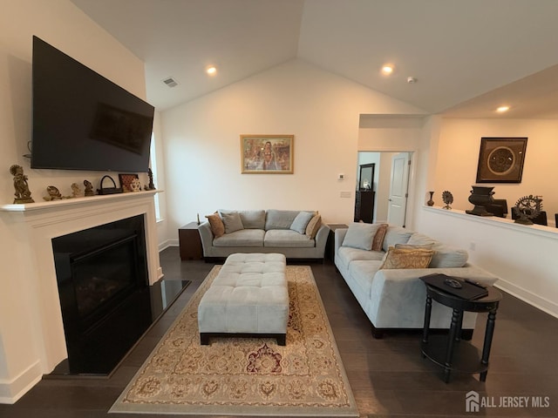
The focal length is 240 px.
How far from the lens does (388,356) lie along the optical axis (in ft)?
6.28

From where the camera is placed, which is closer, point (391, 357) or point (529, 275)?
point (391, 357)

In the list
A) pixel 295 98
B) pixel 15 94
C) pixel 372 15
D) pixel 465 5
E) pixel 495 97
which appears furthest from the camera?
pixel 295 98

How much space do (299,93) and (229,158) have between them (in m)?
1.83

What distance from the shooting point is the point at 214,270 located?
3.60m

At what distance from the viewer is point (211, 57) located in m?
3.35

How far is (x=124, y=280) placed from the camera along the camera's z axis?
2781 millimetres

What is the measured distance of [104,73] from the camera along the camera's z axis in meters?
2.34

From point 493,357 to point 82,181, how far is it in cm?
382

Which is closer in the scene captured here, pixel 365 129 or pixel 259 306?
pixel 259 306

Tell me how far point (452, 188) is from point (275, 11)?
14.9 feet

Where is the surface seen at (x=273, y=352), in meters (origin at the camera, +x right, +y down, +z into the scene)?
(-0.05, 1.19, 1.95)

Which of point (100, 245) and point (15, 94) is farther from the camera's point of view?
point (100, 245)

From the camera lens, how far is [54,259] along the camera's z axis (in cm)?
178

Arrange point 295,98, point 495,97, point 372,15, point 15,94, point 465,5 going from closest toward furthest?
point 15,94
point 465,5
point 372,15
point 495,97
point 295,98

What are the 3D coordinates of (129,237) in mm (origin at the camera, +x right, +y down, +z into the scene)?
(-1778, 337, 2797)

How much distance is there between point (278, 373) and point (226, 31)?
11.9ft

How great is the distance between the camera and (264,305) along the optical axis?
195cm

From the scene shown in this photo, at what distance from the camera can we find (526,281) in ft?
9.18

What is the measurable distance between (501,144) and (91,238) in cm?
673

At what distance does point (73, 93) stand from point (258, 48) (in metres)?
2.66

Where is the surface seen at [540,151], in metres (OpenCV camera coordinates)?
(5.04, -1.12, 4.54)

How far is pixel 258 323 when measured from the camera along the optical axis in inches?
78.0
